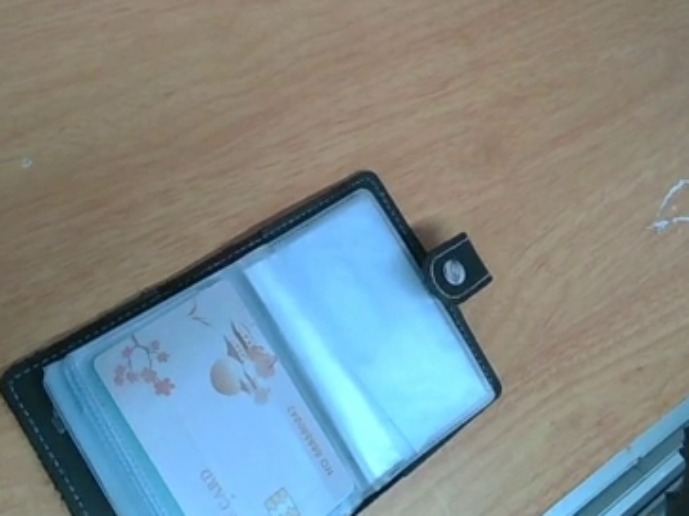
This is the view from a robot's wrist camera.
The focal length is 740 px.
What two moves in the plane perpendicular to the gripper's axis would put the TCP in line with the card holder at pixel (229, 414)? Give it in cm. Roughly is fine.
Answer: 3 centimetres left and 9 centimetres down
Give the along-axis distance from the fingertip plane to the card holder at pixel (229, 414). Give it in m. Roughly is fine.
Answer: 0.12 metres
